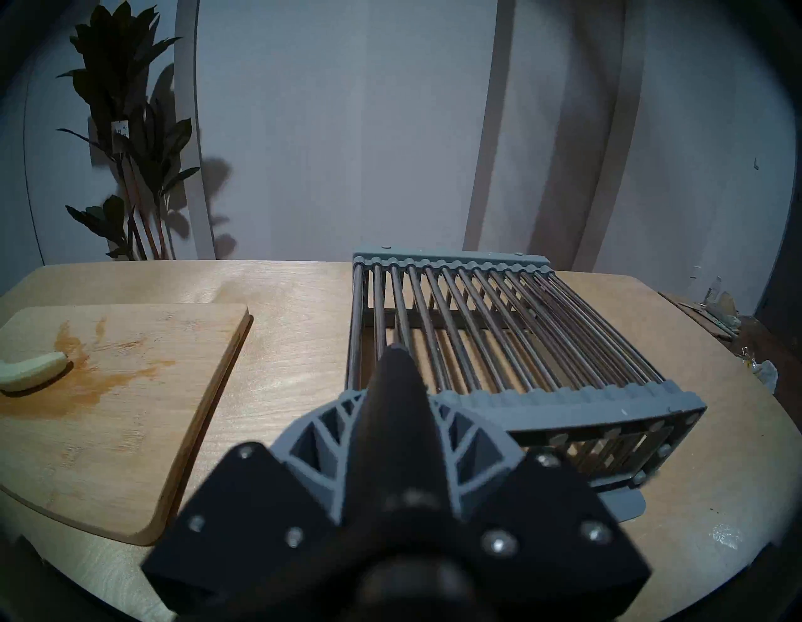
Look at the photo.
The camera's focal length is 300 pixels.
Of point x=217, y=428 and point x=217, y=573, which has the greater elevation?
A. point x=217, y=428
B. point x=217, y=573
B

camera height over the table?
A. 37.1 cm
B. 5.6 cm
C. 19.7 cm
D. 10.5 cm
C

